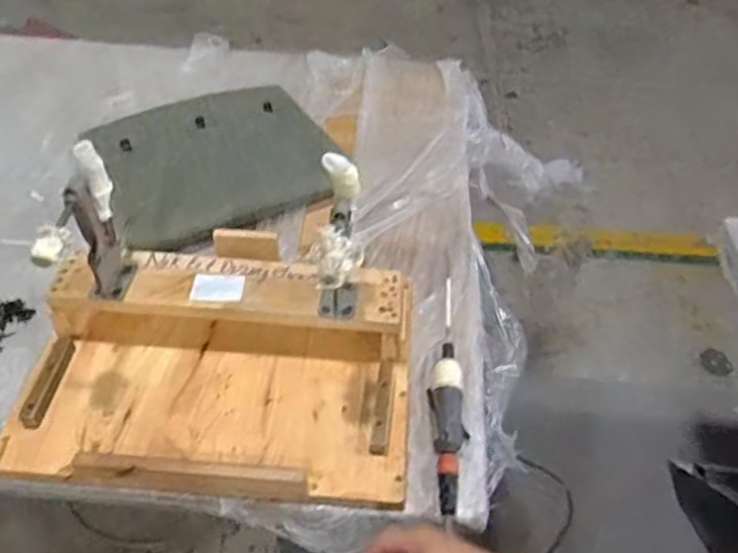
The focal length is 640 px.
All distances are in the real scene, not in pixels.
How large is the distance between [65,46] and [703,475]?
1881mm

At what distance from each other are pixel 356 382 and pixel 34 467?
16.87 inches

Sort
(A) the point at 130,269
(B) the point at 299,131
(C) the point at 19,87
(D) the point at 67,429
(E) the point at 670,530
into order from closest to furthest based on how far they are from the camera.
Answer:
(D) the point at 67,429
(A) the point at 130,269
(B) the point at 299,131
(C) the point at 19,87
(E) the point at 670,530

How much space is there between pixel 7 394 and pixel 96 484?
0.22 meters

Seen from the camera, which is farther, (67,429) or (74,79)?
(74,79)

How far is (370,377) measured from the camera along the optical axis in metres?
0.93

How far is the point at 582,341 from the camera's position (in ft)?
6.17

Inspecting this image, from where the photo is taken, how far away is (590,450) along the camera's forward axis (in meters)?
1.82

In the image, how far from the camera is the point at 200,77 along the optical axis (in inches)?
61.33

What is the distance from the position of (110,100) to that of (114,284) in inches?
28.00

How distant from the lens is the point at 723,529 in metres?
1.40

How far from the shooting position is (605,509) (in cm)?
177.8

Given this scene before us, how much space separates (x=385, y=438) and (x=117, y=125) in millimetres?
860

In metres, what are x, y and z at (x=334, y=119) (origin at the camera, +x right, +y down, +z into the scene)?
(-0.076, -0.350, 1.418)

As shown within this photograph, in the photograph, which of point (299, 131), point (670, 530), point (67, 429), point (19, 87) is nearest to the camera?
point (67, 429)

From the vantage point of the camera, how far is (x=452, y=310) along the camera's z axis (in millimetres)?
1028

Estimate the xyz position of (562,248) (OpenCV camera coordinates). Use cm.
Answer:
(68.2, -10.0, 225.5)

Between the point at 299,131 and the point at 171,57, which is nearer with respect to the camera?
the point at 299,131

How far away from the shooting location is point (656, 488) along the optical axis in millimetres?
1753

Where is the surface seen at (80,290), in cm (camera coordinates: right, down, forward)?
(-40.0, 2.0, 88.7)

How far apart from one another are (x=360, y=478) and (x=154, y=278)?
405mm

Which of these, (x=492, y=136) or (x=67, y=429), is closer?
(x=67, y=429)

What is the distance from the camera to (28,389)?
0.87 metres
